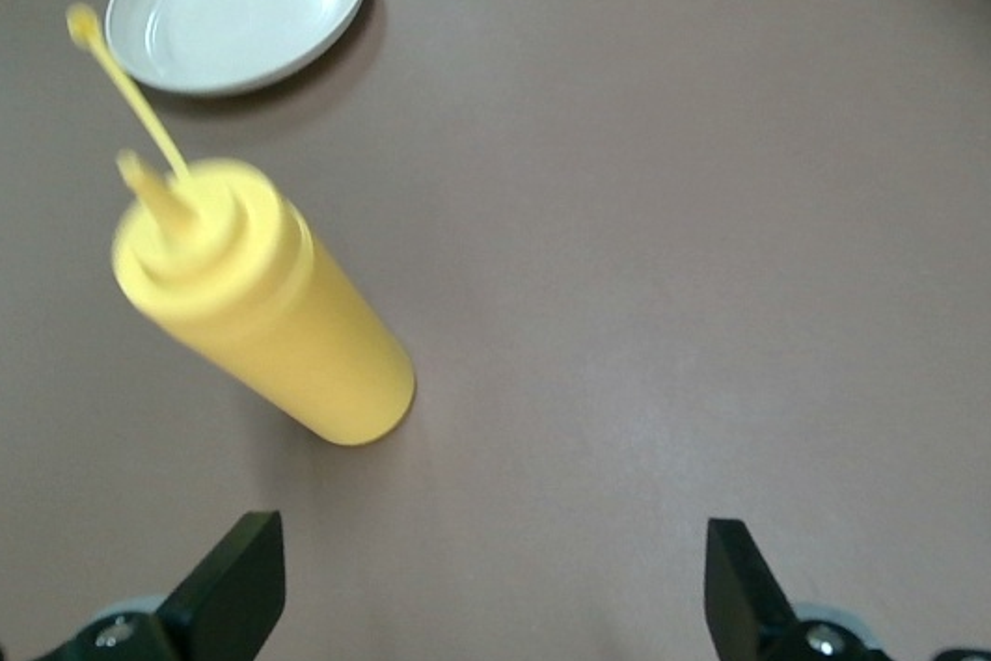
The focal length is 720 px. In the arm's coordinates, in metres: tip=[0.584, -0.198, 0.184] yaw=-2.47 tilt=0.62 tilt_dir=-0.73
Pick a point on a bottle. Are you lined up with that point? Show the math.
Bottle: at (218, 259)
Going straight down, the gripper lands at: (573, 593)
Offset right in the image ≈ -0.099 m
Offset up in the image ≈ 0.092 m
Image right, in the arm's axes = (cos(yaw), sin(yaw)) = (cos(-2.47), sin(-2.47)) = (-0.783, -0.622)
Image up, in the arm's axes = (-sin(yaw), cos(yaw)) = (0.622, -0.783)
Move = offset right * image right + offset up * image up = -0.099 * (-0.783, -0.622) + 0.092 * (0.622, -0.783) = (0.135, -0.010) m
Goal = tip + move = (0.584, -0.198) + (0.135, -0.010) = (0.719, -0.208) m
Distance to move = sqrt(0.135^2 + (-0.010)^2) = 0.135 m
Lined up (within 0.02 m)? 0.135 >= 0.02, so no
